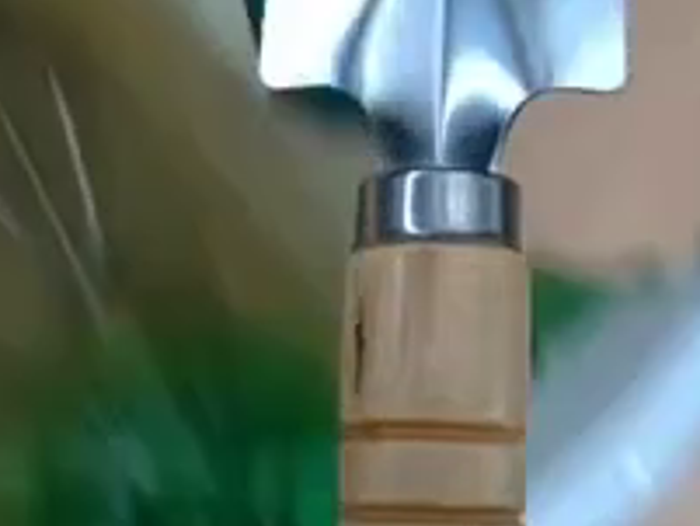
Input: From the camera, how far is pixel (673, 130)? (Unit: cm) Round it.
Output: About 36 cm from the camera.
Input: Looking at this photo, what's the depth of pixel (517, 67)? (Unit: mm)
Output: Its depth is about 107 mm.
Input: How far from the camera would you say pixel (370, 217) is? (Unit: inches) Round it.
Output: Estimated at 4 in.
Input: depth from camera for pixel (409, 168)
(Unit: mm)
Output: Maybe 103 mm.
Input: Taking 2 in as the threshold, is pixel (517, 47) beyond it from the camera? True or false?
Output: True
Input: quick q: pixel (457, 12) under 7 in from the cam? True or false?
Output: True
